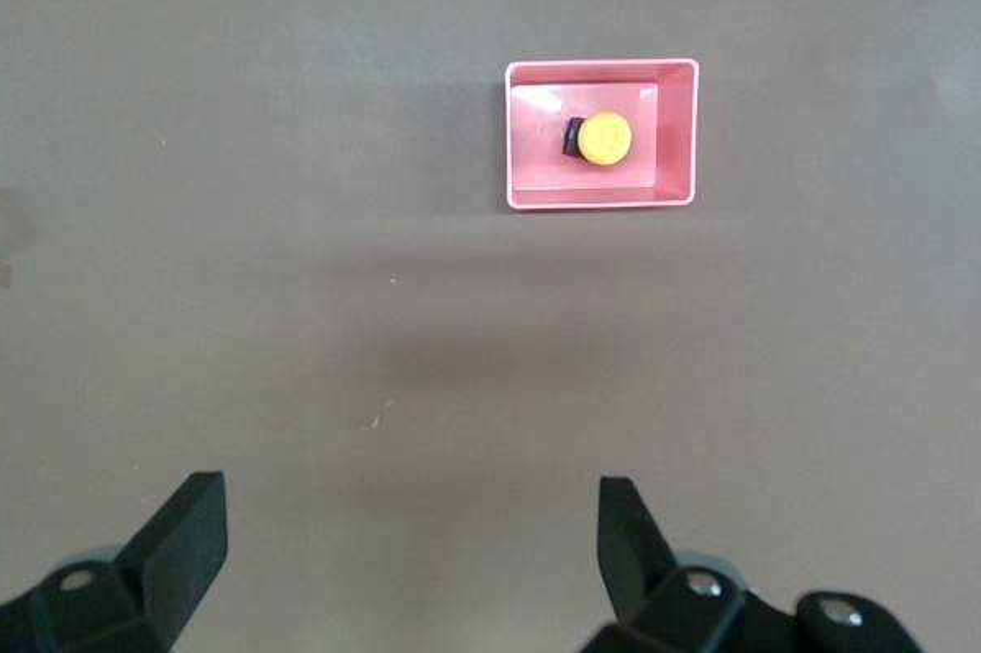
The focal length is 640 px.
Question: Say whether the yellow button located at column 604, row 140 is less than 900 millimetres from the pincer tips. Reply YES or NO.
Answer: YES

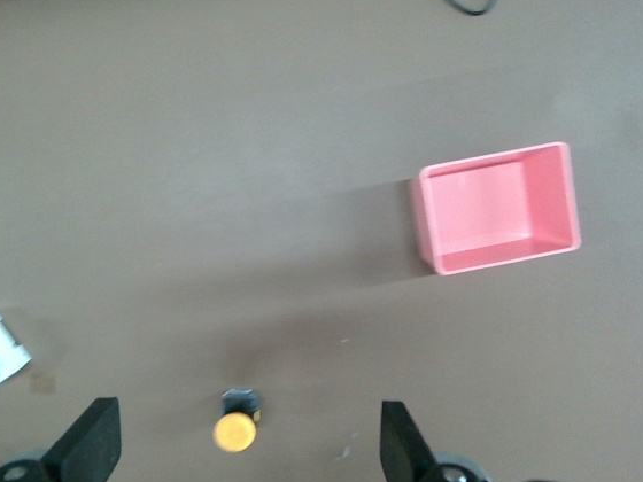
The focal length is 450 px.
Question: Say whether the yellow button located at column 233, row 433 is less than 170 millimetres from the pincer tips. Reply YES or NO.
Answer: NO

